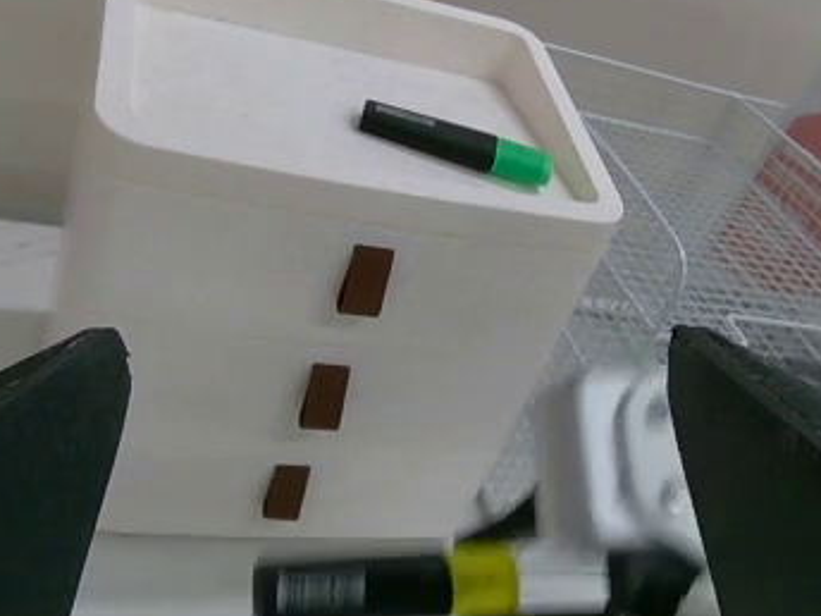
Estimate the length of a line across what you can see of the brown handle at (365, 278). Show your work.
True size ~ 3.5 cm
Edges: (356, 315), (373, 247)
Size in the image = sqrt((373 - 356)**2 + (315 - 247)**2) = 70 px
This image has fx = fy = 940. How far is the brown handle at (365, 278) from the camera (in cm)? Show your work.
Depth = focal length * true size / size in the image = 940 * 3.5 / 70 = 47.0 cm
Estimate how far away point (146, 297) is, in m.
0.43
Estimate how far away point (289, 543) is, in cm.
55.9
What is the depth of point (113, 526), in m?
0.51
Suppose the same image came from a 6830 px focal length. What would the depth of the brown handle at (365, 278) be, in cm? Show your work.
Depth = focal length * true size / size in the image = 6830 * 3.5 / 70 = 341.5 cm
